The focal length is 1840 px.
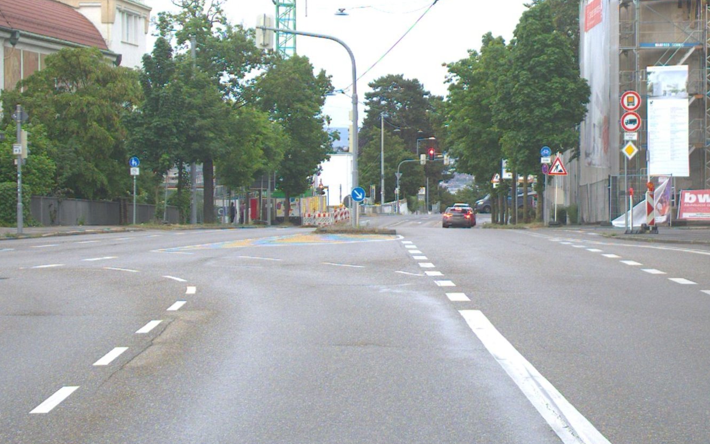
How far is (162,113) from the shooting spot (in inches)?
3094

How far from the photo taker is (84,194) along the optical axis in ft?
243

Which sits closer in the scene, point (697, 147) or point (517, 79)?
point (697, 147)

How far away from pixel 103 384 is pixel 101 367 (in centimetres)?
126

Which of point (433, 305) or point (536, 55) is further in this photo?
point (536, 55)

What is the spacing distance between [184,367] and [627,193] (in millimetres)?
59232

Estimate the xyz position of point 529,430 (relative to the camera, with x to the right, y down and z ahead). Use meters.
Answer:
(1.05, 1.24, 11.02)

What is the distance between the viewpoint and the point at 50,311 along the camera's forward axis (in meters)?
20.6

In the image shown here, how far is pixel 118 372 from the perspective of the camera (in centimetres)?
1403

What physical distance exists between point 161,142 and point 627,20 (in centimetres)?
2033

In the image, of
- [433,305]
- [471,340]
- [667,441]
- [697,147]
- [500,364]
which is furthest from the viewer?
[697,147]

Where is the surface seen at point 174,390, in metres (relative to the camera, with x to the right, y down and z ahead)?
(-1.26, 1.17, 12.85)

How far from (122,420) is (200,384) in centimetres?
196

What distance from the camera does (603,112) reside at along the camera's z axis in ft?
253

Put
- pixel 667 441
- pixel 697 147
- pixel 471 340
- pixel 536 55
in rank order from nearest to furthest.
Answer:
pixel 667 441, pixel 471 340, pixel 697 147, pixel 536 55

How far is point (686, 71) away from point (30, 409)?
203ft

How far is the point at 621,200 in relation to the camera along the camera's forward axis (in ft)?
260

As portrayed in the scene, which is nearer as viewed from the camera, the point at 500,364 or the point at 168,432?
the point at 168,432

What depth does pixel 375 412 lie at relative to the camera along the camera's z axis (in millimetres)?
11823

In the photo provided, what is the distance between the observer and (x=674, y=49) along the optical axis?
252 feet

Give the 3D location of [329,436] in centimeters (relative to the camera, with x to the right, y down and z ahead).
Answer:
(-14, 123, 1066)

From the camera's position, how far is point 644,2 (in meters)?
77.6

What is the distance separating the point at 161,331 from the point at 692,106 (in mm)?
56298
